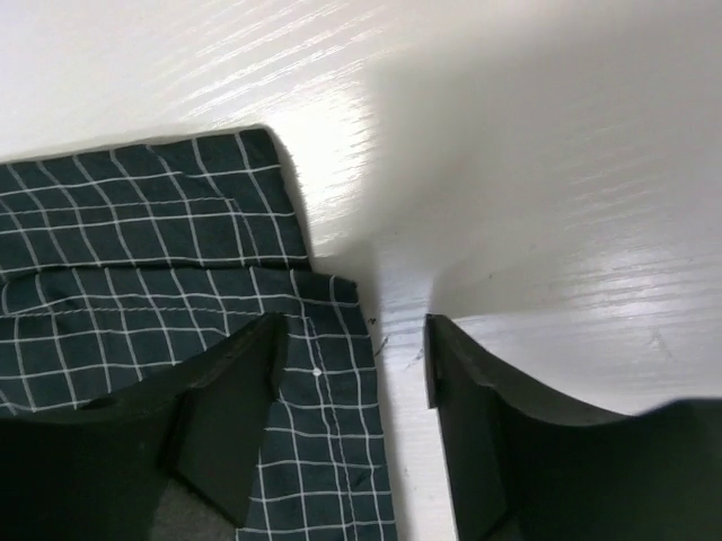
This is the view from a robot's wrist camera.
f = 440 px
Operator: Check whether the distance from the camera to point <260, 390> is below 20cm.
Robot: Yes.
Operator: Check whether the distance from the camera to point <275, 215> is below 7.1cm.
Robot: No.
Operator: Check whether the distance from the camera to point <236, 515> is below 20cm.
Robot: Yes.
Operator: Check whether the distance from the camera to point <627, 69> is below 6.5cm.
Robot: No.
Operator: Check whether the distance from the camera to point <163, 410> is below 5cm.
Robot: No.
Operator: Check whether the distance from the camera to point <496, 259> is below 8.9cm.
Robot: No.
